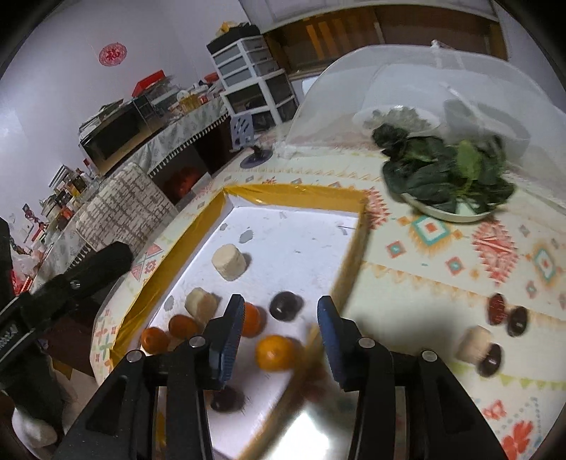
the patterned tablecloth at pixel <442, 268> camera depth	17 cm
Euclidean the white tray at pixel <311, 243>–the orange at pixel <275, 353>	14 cm
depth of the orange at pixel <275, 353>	16 cm
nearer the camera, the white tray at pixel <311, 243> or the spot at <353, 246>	the spot at <353, 246>
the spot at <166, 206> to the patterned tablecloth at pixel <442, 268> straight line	102 cm
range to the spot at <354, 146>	37 cm
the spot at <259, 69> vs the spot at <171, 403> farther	the spot at <259, 69>
